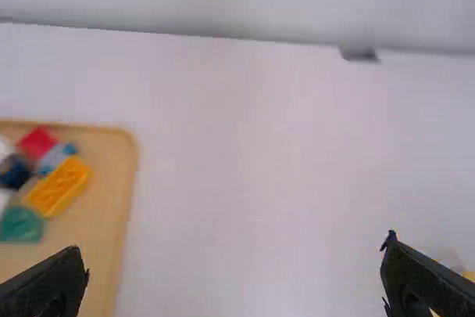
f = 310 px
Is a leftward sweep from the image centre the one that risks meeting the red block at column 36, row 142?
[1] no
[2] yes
2
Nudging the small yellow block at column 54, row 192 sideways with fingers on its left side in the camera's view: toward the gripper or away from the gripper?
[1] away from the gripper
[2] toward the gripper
2
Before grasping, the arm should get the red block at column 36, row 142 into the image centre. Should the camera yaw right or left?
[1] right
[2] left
2
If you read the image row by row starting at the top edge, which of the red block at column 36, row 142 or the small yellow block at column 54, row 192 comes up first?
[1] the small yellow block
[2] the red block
2
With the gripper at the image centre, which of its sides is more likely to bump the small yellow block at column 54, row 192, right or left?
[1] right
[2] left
2
